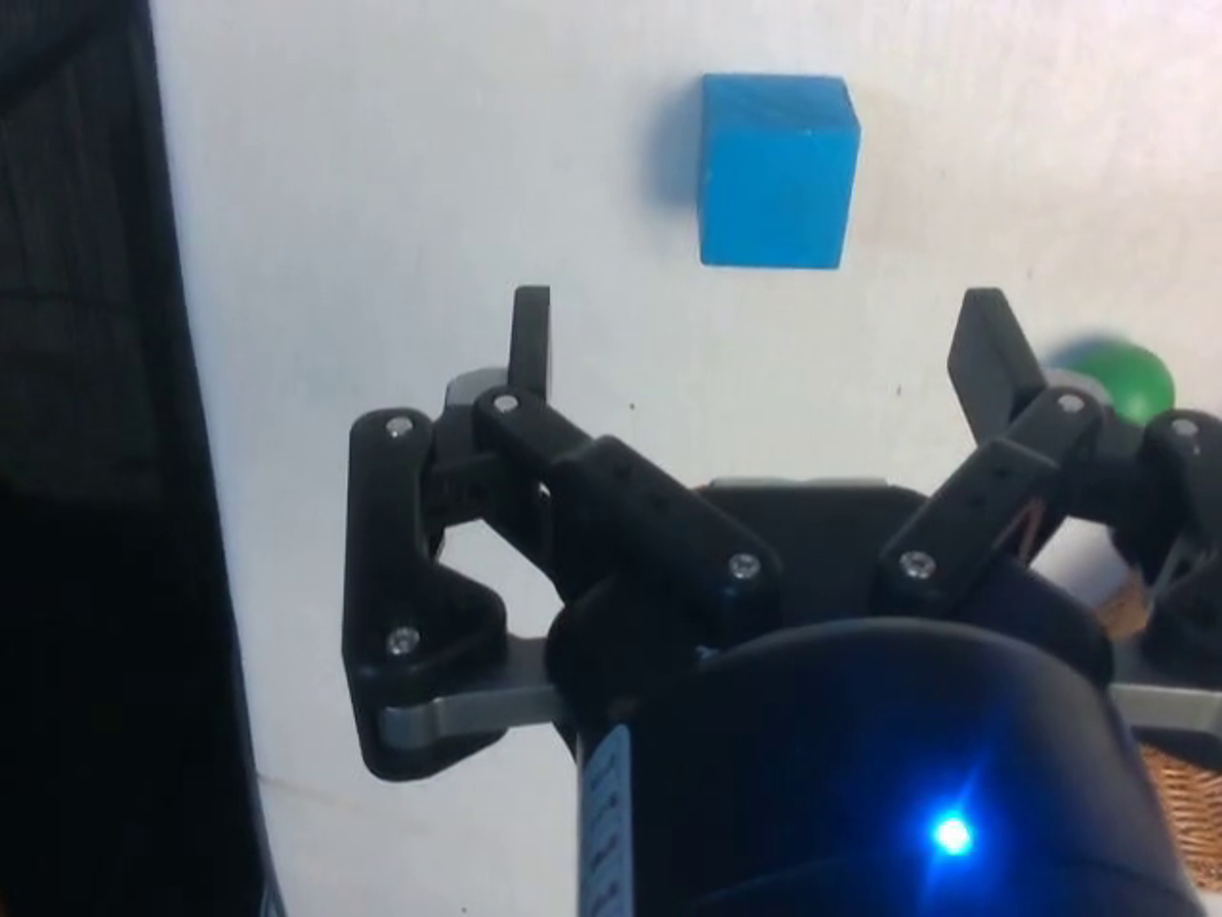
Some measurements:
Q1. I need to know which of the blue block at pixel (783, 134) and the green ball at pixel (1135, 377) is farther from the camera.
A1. Of the blue block at pixel (783, 134) and the green ball at pixel (1135, 377), the more remote from the camera is the green ball.

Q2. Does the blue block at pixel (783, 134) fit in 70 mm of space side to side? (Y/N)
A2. Y

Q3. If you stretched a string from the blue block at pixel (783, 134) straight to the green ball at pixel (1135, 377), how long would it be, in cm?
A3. The blue block at pixel (783, 134) and the green ball at pixel (1135, 377) are 17.9 cm apart.

